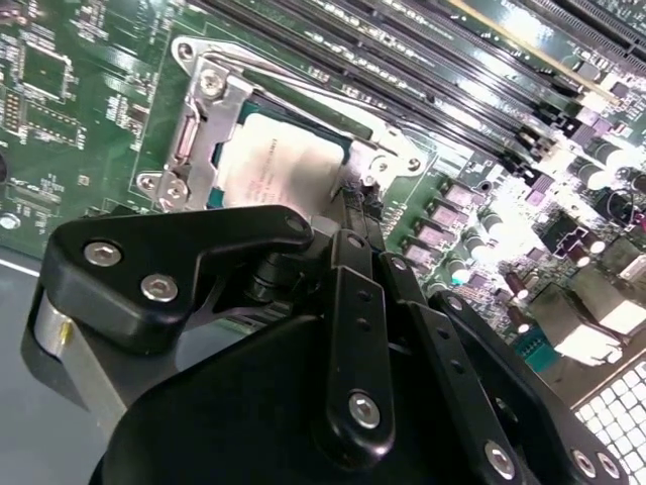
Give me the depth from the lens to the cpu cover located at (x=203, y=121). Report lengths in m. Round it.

Close to 0.15 m.

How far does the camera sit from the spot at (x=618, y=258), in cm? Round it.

The camera is 17 cm from the spot at (x=618, y=258).

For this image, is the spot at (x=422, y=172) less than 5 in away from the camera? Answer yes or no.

No.

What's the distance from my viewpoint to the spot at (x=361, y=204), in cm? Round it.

Looks like 15 cm.

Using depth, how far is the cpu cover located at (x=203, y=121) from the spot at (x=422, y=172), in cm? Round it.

9 cm

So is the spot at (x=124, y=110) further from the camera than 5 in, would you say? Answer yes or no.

Yes.

